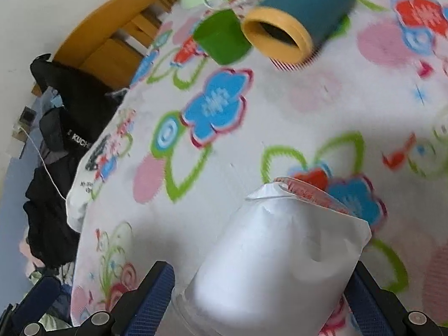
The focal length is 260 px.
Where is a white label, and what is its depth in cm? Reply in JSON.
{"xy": [282, 267], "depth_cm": 9.1}
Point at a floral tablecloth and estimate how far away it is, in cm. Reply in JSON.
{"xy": [388, 127], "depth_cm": 15.6}
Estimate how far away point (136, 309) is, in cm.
7.5
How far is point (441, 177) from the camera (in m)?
0.130
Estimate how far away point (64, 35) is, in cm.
57.0
